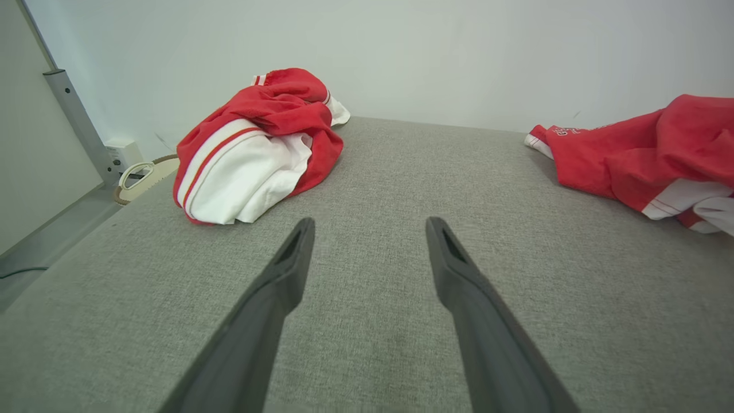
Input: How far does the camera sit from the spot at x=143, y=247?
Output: ~21.0 cm
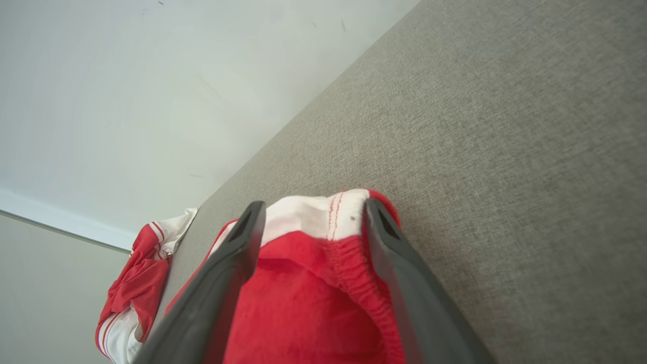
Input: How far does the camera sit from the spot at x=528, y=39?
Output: ~12.2 cm
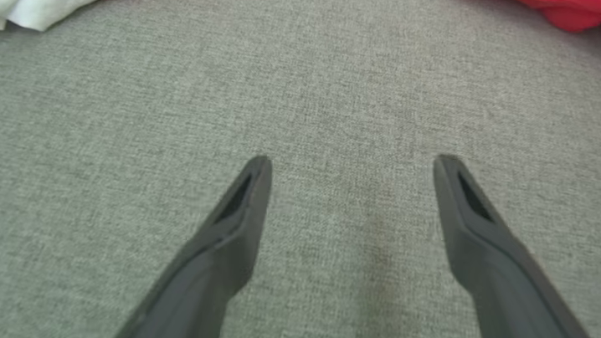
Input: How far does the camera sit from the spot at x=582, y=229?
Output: ~13.6 cm
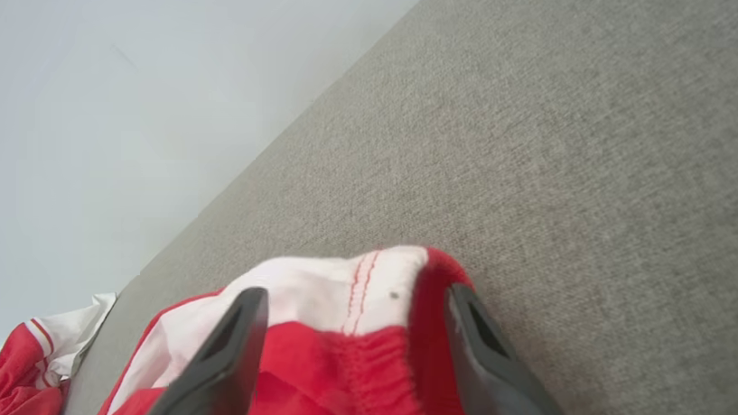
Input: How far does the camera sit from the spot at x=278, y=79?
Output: ~51.9 cm
